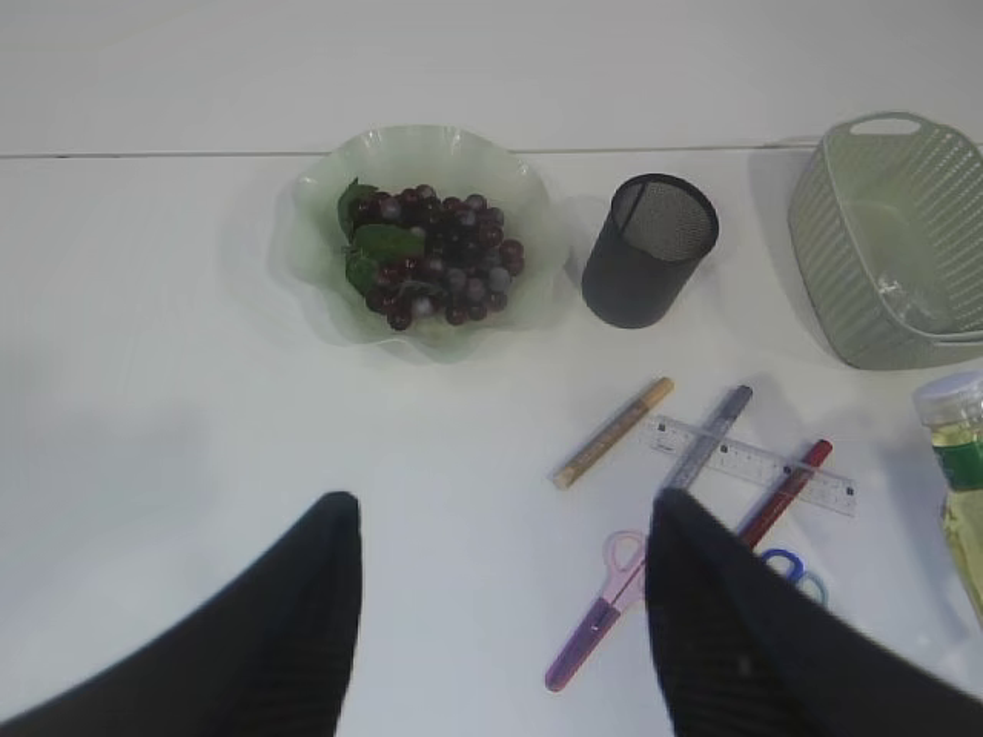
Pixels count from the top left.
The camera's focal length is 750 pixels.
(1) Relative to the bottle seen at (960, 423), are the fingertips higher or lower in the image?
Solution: lower
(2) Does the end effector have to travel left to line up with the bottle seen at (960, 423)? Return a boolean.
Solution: false
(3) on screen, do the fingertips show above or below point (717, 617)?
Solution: above
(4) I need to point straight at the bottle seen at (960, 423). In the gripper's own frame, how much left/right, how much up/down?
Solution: right: 27.0 cm; down: 13.1 cm
